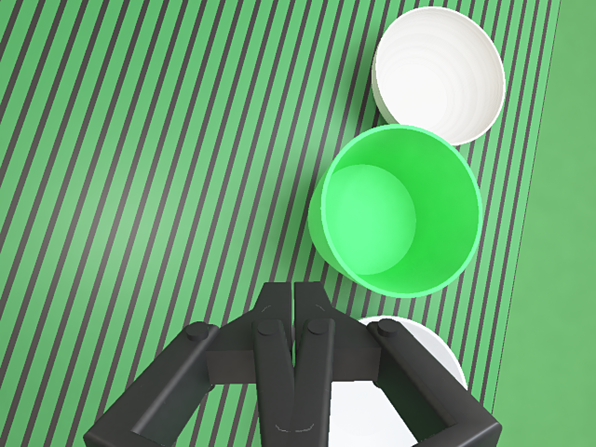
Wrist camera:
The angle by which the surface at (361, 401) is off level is 0 deg.
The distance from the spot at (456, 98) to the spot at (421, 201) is 11 centimetres.
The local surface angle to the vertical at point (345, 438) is 62 deg.
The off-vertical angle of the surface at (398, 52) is 45 deg.
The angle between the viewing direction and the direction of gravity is 12 deg.
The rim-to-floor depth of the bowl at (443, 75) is 4 centimetres.
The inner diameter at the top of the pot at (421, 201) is 11 centimetres.
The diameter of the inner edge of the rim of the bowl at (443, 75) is 11 centimetres.
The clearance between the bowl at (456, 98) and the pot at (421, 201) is 1 centimetre.
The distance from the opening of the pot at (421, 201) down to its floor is 7 centimetres.
